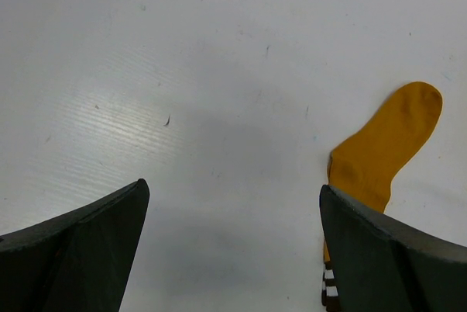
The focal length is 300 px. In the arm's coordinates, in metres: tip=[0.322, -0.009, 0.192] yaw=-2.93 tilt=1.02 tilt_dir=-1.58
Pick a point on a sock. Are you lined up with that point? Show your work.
Sock: at (365, 163)
Where the gripper would land if lowered straight down: (183, 187)
Error right in the picture ≈ 0.230 m
Error up in the picture ≈ 0.031 m
Picture right, in the arm's axes = (cos(yaw), sin(yaw)) = (cos(-2.93), sin(-2.93)) = (-0.978, -0.210)
Picture up, in the arm's axes = (-sin(yaw), cos(yaw)) = (0.210, -0.978)
Move = error right × picture right + error up × picture up = 0.230 × (-0.978, -0.210) + 0.031 × (0.210, -0.978) = (-0.218, -0.079) m
Goal = tip + move = (0.322, -0.009) + (-0.218, -0.079) = (0.104, -0.088) m
Distance to move = √((-0.218)² + (-0.079)²) = 0.232 m
Lined up (within 0.02 m)? 0.232 ≥ 0.02, so no
